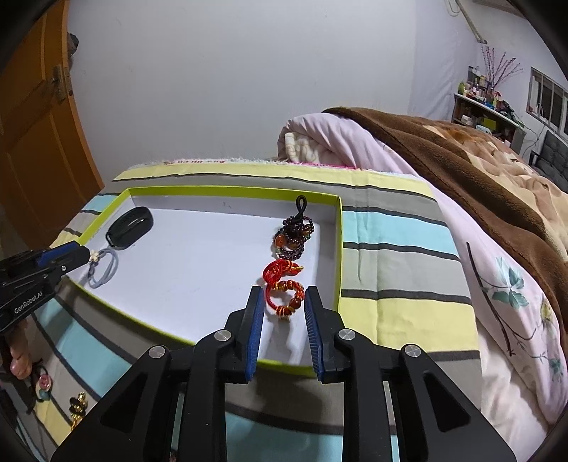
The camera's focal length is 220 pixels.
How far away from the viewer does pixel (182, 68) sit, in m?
0.755 m

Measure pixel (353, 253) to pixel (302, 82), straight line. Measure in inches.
46.9 in

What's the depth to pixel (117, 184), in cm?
32.9 cm

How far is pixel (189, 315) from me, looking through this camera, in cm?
14.9 cm

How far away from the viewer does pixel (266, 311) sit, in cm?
15.0 cm

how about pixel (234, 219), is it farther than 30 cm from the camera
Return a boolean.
false

